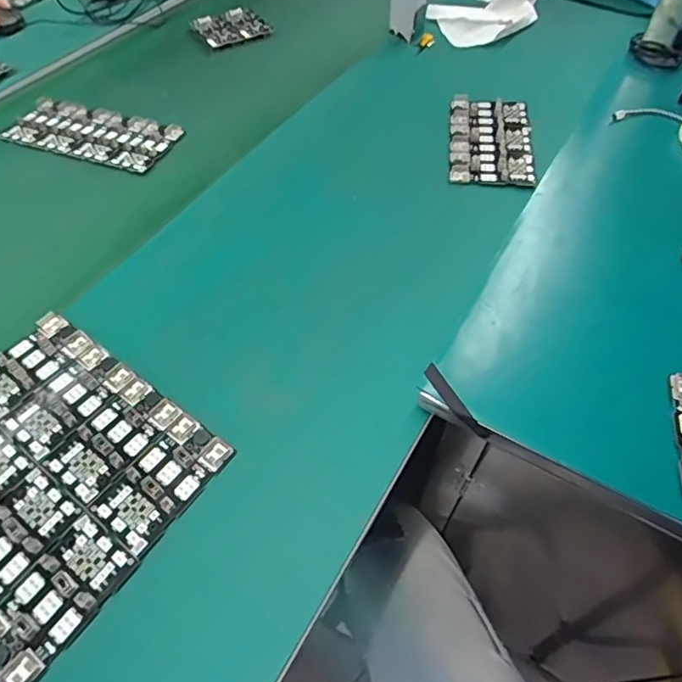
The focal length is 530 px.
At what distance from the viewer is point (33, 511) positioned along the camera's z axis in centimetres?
38.6

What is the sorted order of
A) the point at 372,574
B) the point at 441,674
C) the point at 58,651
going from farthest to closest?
1. the point at 372,574
2. the point at 441,674
3. the point at 58,651

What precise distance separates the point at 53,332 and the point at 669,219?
0.60 meters

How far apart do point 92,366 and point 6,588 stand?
0.17 m

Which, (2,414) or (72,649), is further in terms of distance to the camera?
(2,414)

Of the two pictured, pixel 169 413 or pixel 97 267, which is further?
pixel 97 267

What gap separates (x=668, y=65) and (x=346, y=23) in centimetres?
45.0

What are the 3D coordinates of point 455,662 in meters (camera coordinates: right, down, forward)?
(0.108, 0.303, 0.520)

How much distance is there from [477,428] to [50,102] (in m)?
0.70

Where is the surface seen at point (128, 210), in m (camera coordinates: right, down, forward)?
(-0.257, -0.158, 0.626)

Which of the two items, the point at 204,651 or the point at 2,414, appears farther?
the point at 2,414

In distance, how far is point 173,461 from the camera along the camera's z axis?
0.41 m

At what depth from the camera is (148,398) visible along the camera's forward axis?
1.447 feet

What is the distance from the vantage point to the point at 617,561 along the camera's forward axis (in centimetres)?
79.1

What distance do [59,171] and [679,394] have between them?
0.68 meters

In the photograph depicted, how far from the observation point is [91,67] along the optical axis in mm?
752

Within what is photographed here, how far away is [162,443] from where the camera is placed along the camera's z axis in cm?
41.9

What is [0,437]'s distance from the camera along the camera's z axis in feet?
1.37

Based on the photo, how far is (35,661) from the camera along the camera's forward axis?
0.34 m

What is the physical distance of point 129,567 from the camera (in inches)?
14.57

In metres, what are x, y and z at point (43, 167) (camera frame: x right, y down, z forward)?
(-0.364, -0.213, 0.629)

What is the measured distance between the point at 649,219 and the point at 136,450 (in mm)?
528

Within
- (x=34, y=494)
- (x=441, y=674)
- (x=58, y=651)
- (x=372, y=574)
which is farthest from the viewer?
(x=372, y=574)
